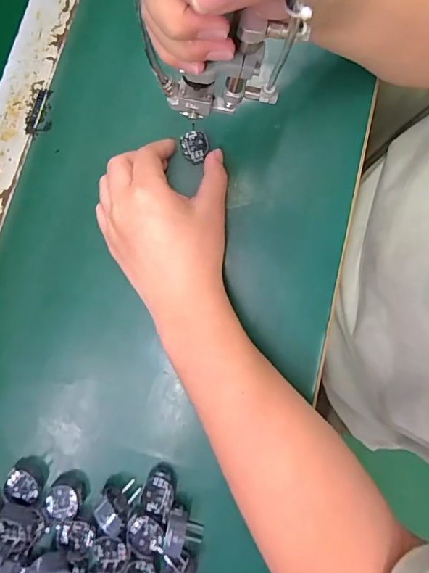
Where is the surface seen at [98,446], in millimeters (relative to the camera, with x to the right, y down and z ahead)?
(-94, 116, 398)

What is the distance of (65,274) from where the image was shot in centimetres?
38.3

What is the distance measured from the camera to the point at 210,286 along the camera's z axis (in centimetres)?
32.3

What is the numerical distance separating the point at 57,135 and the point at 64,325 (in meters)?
0.17

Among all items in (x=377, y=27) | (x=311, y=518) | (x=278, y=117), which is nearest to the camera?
(x=377, y=27)

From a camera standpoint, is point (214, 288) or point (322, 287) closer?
point (214, 288)

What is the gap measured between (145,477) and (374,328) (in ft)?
0.74

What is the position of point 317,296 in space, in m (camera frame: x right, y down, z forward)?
(0.085, 0.001, 0.380)

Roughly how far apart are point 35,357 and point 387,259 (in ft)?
1.00

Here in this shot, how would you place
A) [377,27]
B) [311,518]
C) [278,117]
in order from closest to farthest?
[377,27] < [311,518] < [278,117]

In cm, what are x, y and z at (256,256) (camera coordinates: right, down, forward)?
(3.4, -3.0, 36.9)

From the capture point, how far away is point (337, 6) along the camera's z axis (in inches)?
8.83

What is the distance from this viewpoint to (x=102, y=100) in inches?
14.58

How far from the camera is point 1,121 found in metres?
0.37

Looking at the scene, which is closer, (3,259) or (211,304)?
(211,304)

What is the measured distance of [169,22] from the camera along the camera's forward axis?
0.17 m

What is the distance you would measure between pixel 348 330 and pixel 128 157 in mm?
274

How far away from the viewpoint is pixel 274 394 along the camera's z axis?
0.33 metres

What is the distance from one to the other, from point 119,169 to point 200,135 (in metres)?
0.08

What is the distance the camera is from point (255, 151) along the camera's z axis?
373mm

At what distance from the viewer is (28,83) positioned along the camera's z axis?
1.204ft

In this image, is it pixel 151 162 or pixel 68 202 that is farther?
pixel 68 202
